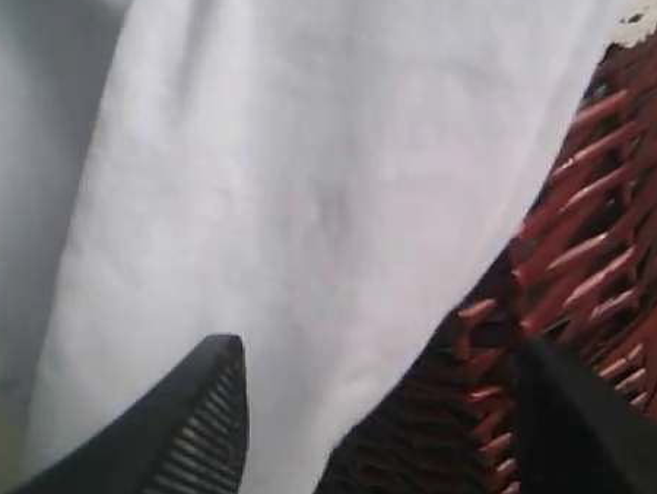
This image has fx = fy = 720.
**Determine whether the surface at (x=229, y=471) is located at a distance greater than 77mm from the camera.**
yes

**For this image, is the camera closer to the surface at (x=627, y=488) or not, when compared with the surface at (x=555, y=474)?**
yes

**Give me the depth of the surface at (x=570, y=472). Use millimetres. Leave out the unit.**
93

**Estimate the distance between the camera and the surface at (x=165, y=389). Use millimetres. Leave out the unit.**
98

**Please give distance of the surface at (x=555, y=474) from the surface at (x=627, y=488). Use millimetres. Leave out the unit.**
25

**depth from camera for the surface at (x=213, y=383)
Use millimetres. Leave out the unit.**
100

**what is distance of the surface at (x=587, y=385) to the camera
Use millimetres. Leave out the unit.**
98

